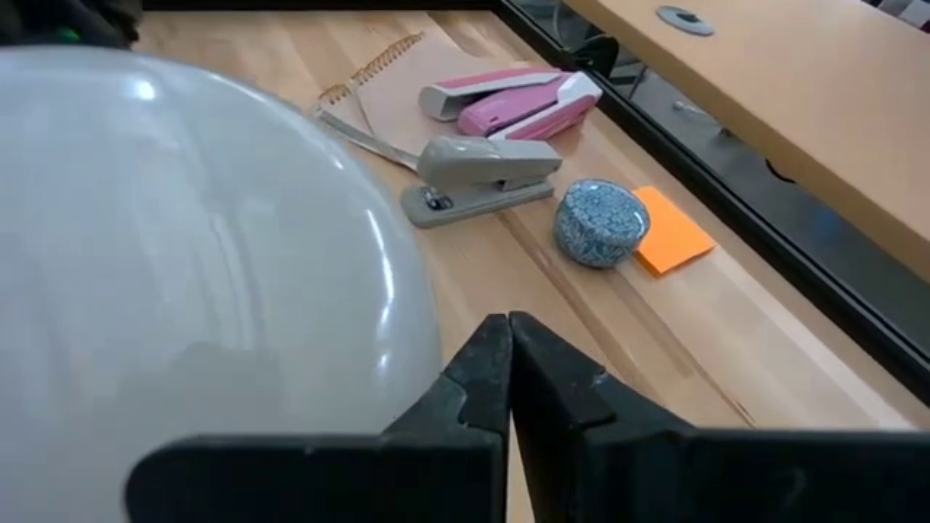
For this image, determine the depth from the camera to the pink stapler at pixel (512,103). 39.1 centimeters
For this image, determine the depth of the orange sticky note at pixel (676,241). 36.3 centimeters
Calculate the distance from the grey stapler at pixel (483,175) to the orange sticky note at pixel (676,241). 16.2 centimeters
